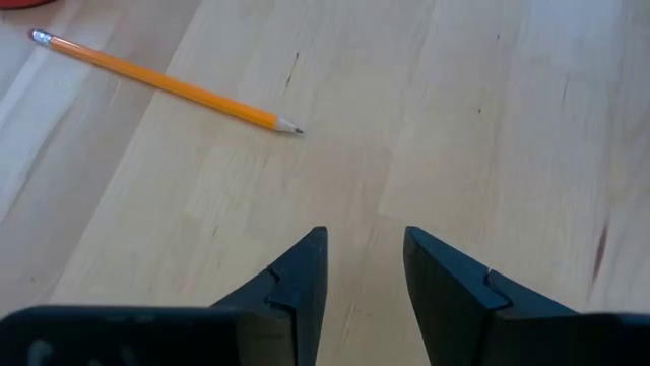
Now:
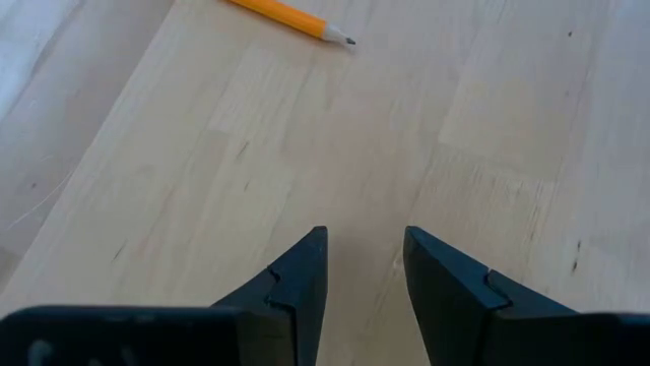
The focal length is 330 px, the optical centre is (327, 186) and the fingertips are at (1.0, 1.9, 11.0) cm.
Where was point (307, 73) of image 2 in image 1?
[265, 160]
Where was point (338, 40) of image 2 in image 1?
[288, 130]
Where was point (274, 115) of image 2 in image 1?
[239, 199]
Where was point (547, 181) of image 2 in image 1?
[470, 241]
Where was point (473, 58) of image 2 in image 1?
[403, 138]
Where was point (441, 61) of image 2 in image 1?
[376, 142]
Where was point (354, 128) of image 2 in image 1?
[308, 206]
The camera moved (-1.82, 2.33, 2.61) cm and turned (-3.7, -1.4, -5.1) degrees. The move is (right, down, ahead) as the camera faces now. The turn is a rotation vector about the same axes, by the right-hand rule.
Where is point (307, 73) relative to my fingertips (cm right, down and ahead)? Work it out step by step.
In image 1: (265, 160)
Lens distortion: small
With the camera's turn undone = (265, 160) rotated by (3.7, 1.4, 5.1) degrees = (276, 134)
Disparity in y = 134 - 73 = 61 px
Pixels from centre = 134 - 186 = -52 px
Depth = (focal length · move down - pixels from centre · move ahead) / disparity = (330 · 2.33 - (-52) · 2.61) / 61 = (768.9 - (-135.72)) / 61 = 904.62 / 61 = 14.8 cm
Right of the camera = (x - centre x) · depth / focal length = (307 - 327) · 14.8 / 330 = -0.9 cm
Down from the camera = (y - centre y) · depth / focal length = (73 - 186) · 14.8 / 330 = -5.1 cm
Offset = (right, down, depth) - fingertips = (-0.9, -5.1, 14.8) - (1.0, 1.9, 11.0) = (-1.9, -7.0, 3.8) cm
Would closing now pinch that exact spot? no
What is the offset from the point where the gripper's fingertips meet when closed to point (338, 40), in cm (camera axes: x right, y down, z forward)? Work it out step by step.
In image 1: (288, 130)
Lens distortion: small
With the camera's turn undone = (288, 130) rotated by (3.7, 1.4, 5.1) degrees = (302, 105)
Disparity in y = 105 - 40 = 65 px
Pixels from centre = 105 - 186 = -81 px
Depth = (focal length · move down - pixels from centre · move ahead) / disparity = (330 · 2.33 - (-81) · 2.61) / 65 = (768.9 - (-211.41)) / 65 = 980.31 / 65 = 15.1 cm
Right of the camera = (x - centre x) · depth / focal length = (338 - 327) · 15.1 / 330 = 0.5 cm
Down from the camera = (y - centre y) · depth / focal length = (40 - 186) · 15.1 / 330 = -6.7 cm
Offset = (right, down, depth) - fingertips = (0.5, -6.7, 15.1) - (1.0, 1.9, 11.0) = (-0.5, -8.6, 4.1) cm
Would closing now pinch that exact spot? no
